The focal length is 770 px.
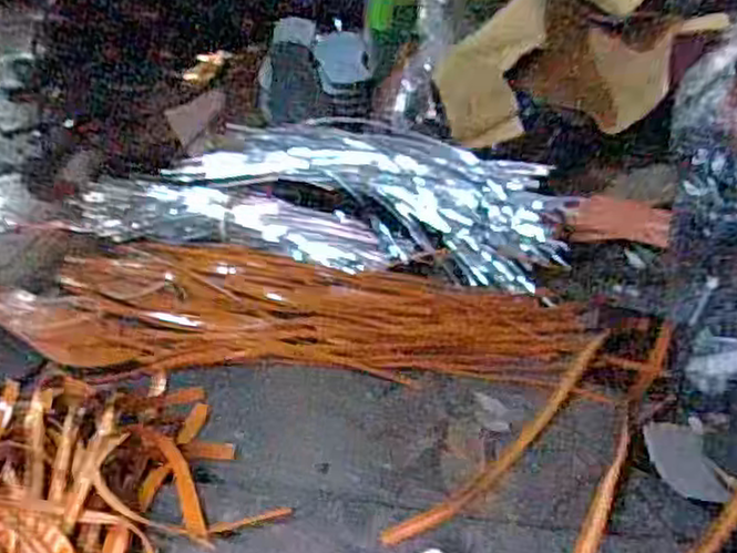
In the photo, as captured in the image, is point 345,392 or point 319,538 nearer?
point 319,538

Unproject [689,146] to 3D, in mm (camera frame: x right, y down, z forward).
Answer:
(402, -161, 1029)

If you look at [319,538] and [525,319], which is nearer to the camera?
[319,538]

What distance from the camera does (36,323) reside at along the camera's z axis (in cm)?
93.0

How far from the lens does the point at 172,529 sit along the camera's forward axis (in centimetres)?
69.0

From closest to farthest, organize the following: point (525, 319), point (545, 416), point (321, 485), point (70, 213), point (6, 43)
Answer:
point (321, 485)
point (545, 416)
point (525, 319)
point (70, 213)
point (6, 43)

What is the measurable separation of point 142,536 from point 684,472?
55.1 centimetres

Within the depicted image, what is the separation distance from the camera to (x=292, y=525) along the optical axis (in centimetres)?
70.7

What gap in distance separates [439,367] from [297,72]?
67.1cm

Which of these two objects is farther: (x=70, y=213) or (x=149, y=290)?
(x=70, y=213)

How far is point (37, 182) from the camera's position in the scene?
125.1 centimetres

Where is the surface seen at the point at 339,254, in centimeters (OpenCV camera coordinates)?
(-4.1, -3.0, 106.0)

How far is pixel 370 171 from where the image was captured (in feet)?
3.717

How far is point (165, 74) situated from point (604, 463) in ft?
3.583

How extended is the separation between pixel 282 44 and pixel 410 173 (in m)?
0.451

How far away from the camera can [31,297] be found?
3.202 feet

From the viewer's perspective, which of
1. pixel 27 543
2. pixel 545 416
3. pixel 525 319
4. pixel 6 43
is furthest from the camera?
pixel 6 43

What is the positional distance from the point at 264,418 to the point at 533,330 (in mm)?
355

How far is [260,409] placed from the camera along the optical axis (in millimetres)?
847

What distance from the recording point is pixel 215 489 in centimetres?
74.1

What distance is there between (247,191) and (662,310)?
59.2 cm

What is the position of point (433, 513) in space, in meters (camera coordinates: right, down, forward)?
(0.062, 0.227, 0.726)

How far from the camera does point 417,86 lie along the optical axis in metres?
1.098
